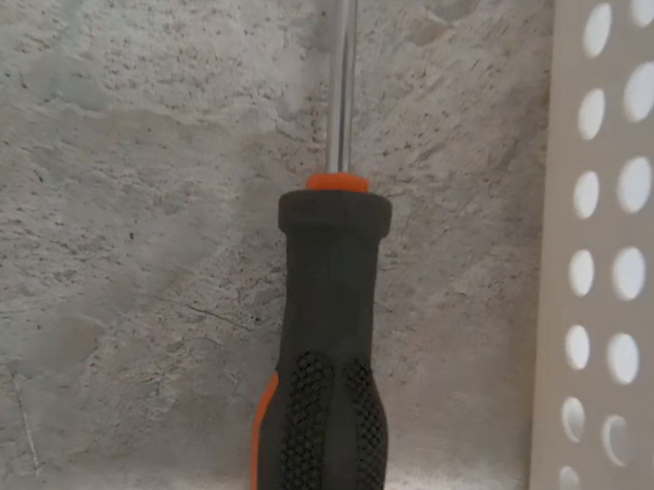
Q: Distance of the spot at pixel (187, 428) from the lens? Answer in a sentence.
A: The image puts the spot at pixel (187, 428) at a depth of 138 mm.
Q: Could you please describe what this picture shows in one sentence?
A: A screwdriver with a dark handle, orange accents and a metal shaft lies on a mottled grey surface, beside a pale panel full of holes.
Q: Along the viewing direction, how far away is the screwdriver at (318, 420)? Answer in a sentence.
A: From where the picture was taken, the screwdriver at (318, 420) is about 117 mm away.
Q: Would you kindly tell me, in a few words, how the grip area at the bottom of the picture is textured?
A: Black, bumpy textured patches
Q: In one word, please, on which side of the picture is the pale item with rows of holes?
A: Right
